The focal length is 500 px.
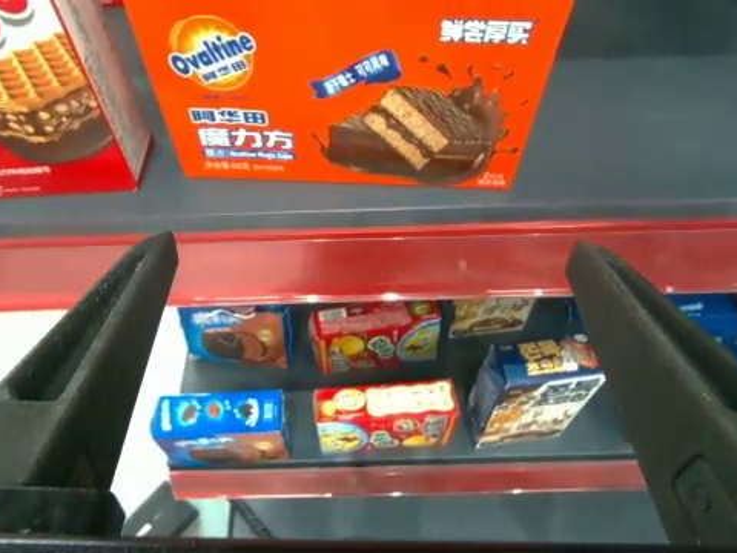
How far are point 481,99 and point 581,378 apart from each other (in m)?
0.35

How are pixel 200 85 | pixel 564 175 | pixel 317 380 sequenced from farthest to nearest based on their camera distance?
1. pixel 317 380
2. pixel 564 175
3. pixel 200 85

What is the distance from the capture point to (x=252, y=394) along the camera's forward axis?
51.8 centimetres

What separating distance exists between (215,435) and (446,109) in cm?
40.4

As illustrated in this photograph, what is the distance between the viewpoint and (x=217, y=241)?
0.24 metres

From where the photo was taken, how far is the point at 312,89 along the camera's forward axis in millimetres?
219

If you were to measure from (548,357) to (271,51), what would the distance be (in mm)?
393

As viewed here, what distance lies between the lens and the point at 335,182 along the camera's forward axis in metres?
0.26

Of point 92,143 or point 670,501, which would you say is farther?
point 92,143

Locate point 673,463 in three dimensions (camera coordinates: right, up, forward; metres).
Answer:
(0.051, -0.031, 0.088)

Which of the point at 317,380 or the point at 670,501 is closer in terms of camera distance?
the point at 670,501

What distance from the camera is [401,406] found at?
0.53 meters

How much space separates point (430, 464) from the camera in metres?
0.57

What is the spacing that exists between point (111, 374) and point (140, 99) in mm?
257

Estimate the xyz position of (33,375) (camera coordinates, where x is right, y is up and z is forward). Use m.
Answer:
(-0.053, -0.016, 0.076)

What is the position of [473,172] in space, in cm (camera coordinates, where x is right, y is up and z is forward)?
(5.1, 5.1, 25.5)

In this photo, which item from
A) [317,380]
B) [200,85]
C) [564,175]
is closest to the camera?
[200,85]

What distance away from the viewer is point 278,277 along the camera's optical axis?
0.840 feet

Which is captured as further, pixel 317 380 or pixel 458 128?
pixel 317 380

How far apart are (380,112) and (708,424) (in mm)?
181

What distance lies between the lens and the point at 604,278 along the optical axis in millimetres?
110

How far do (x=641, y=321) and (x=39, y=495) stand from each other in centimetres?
10.2

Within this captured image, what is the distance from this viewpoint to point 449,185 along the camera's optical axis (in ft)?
0.86
